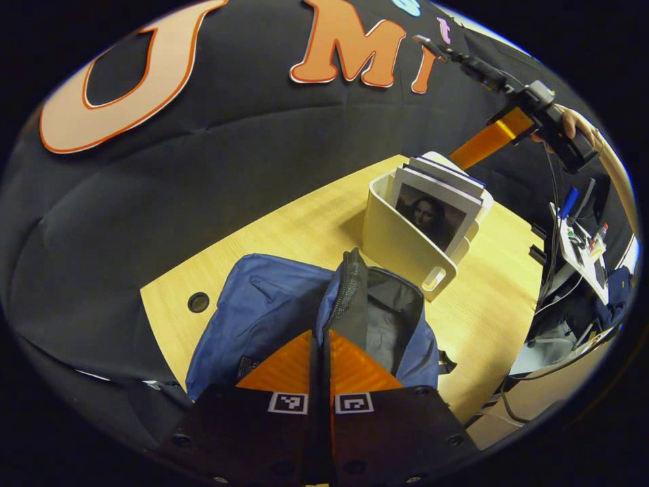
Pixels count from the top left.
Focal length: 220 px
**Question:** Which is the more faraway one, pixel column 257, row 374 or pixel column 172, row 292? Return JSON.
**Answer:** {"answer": "pixel column 172, row 292"}

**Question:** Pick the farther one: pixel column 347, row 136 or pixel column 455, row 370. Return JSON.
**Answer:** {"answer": "pixel column 347, row 136"}

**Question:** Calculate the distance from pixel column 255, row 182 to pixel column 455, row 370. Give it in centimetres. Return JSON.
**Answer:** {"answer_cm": 61.4}

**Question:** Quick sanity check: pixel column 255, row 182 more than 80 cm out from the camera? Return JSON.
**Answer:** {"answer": false}

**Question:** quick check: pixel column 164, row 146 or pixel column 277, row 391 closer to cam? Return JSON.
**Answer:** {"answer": "pixel column 277, row 391"}

